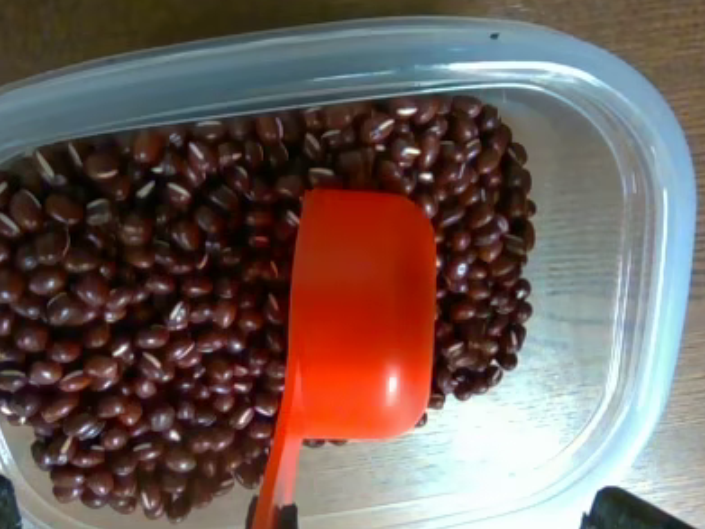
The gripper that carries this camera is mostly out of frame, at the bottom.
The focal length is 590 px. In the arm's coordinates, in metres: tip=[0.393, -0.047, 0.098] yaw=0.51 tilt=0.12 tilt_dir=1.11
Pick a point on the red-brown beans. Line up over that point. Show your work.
Red-brown beans: at (118, 280)
Spot straight below the gripper: (293, 405)
Error right in the picture: about -0.036 m
Error up in the picture: about 0.025 m
Picture right, in the arm's axes = (cos(yaw), sin(yaw)) = (cos(0.51), sin(0.51)) = (0.873, 0.488)
Picture up, in the arm's axes = (-sin(yaw), cos(yaw)) = (-0.488, 0.873)
Move = error right * picture right + error up * picture up = -0.036 * (0.873, 0.488) + 0.025 * (-0.488, 0.873) = (-0.044, 0.004) m
Target = tip + move = (0.393, -0.047) + (-0.044, 0.004) = (0.349, -0.043) m
Length of the move = sqrt((-0.044)^2 + 0.004^2) = 0.044 m
Already lined up (within 0.02 m)? 0.044 >= 0.02, so no
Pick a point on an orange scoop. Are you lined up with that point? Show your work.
Orange scoop: at (359, 307)
Spot straight below the gripper: (293, 405)
Error right in the picture: about 0.014 m
Error up in the picture: about 0.022 m
Picture right, in the arm's axes = (cos(yaw), sin(yaw)) = (cos(0.51), sin(0.51)) = (0.873, 0.488)
Picture up, in the arm's axes = (-sin(yaw), cos(yaw)) = (-0.488, 0.873)
Move = error right * picture right + error up * picture up = 0.014 * (0.873, 0.488) + 0.022 * (-0.488, 0.873) = (0.001, 0.026) m
Target = tip + move = (0.393, -0.047) + (0.001, 0.026) = (0.394, -0.021) m
Length of the move = sqrt(0.001^2 + 0.026^2) = 0.026 m
Lined up (within 0.02 m)? 0.026 >= 0.02, so no
